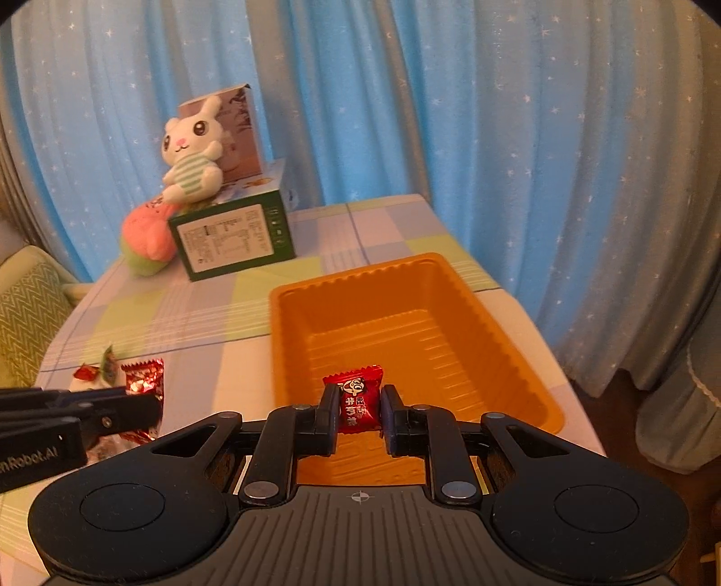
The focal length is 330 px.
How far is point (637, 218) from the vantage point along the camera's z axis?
672mm

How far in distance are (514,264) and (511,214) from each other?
146 millimetres

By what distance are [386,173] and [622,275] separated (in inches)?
30.23

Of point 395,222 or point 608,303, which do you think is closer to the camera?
point 395,222

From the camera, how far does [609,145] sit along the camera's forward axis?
1.959 feet

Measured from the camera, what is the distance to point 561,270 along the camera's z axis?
0.89 meters

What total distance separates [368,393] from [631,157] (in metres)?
0.94

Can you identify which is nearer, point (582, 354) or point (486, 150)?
point (486, 150)

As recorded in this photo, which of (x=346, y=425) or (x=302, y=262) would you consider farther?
(x=302, y=262)

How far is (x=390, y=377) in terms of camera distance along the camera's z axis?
35.7 centimetres

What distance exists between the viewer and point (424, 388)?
339mm

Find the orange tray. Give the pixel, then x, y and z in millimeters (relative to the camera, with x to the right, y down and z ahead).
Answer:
(531,374), at (144, 52, 253)

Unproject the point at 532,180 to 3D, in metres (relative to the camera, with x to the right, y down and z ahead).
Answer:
(0.416, -0.314, 0.690)

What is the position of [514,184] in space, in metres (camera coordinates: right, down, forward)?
(0.370, -0.303, 0.703)

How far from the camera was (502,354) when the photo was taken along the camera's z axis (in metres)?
0.28

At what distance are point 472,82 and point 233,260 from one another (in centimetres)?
64.7

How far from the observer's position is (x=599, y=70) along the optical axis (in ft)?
1.57

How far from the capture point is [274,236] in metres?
0.54

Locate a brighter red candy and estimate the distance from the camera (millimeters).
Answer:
(356, 399), 126 millimeters
